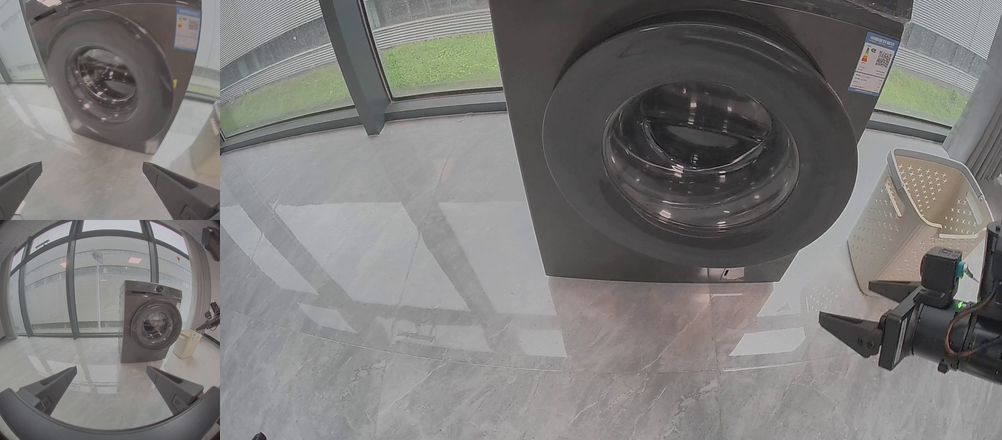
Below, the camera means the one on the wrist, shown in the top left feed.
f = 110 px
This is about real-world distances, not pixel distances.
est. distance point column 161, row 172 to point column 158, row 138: 48.1 centimetres
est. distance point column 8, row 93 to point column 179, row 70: 235.0 centimetres
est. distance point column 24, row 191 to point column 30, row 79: 215.8 centimetres
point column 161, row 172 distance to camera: 8.1 centimetres
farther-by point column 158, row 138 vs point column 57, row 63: 11.3 centimetres
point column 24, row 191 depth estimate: 5.6 centimetres
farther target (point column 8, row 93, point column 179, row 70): Point column 8, row 93
